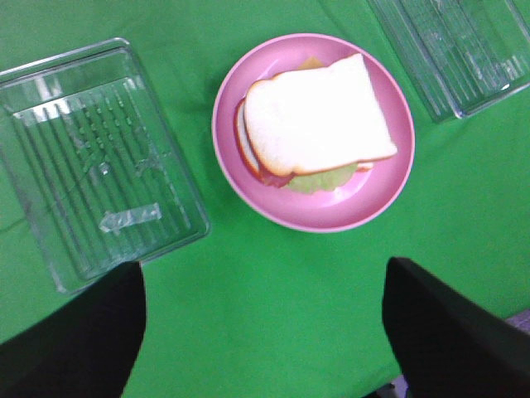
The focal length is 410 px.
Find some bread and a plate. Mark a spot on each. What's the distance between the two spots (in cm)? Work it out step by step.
Bread: pixel (313, 120), depth ≈ 38.2 cm
Plate: pixel (343, 209), depth ≈ 42.1 cm
Gap across the image ≈ 9.3 cm
Depth gap = 42.1 − 38.2 = 3.9 cm
Straight-line distance = √(gap across the image² + depth gap²) = √(9.3² + 3.9²) = 10.1 cm
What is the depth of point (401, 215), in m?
0.445
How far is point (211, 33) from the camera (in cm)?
43.5
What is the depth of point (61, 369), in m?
0.074
